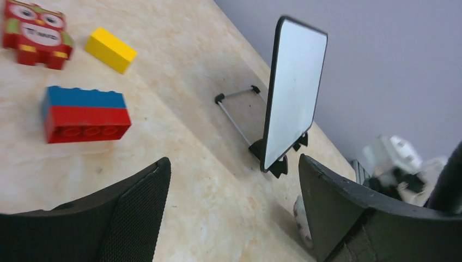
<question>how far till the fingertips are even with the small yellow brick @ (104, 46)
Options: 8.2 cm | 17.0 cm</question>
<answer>17.0 cm</answer>
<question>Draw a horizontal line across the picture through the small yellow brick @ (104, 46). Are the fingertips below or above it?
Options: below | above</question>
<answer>below</answer>
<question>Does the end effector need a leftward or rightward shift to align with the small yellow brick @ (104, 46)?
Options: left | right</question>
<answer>left</answer>
